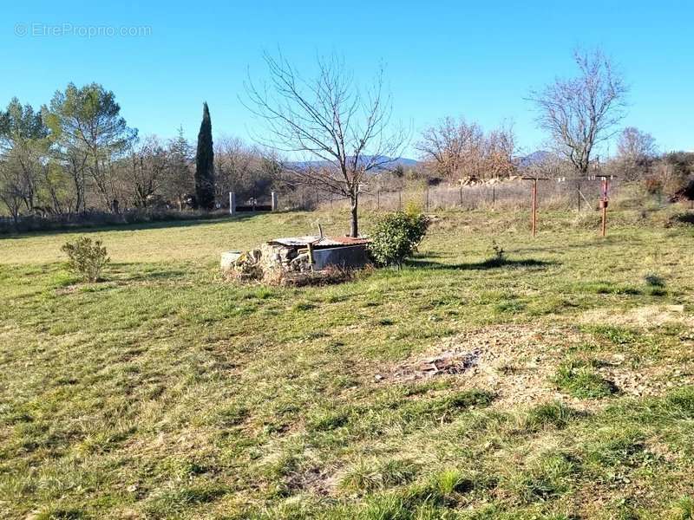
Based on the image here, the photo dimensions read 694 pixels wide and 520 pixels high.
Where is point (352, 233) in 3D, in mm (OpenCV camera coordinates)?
(128, -602, 12750)

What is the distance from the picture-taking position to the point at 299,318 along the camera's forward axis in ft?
22.5

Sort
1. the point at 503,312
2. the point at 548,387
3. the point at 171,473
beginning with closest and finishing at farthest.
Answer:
the point at 171,473 < the point at 548,387 < the point at 503,312

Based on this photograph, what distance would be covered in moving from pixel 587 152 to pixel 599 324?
27361mm

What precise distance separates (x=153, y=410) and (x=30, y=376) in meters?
1.84

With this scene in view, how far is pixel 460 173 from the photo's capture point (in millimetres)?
40312

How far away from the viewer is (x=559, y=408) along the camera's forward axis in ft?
11.0

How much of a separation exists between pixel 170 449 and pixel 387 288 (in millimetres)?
4888

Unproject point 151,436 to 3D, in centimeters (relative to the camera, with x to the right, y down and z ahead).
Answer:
(-134, 121, 385)

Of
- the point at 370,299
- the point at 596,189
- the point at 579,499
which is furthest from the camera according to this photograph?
the point at 596,189

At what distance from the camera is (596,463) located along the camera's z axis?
2.67 m

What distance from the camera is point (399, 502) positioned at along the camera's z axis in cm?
251

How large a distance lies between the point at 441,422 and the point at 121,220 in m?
32.2

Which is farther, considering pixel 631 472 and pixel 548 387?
pixel 548 387

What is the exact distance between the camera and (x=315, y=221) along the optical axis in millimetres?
25828

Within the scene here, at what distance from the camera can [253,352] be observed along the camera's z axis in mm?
5656

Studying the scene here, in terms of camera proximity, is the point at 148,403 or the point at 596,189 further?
the point at 596,189

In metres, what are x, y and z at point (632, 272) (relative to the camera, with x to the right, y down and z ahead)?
(4.51, 0.20, 8.85)

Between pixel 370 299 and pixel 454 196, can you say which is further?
pixel 454 196

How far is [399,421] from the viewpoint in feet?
11.6

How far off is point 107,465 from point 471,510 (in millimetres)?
2219

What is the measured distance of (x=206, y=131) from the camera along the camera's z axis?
4028 centimetres

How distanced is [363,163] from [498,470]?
10533 mm
